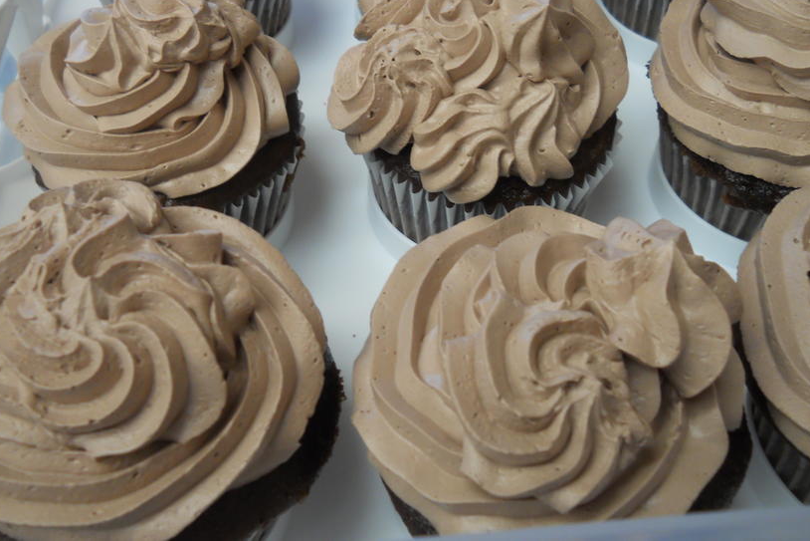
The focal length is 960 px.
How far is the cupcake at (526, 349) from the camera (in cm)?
18.5
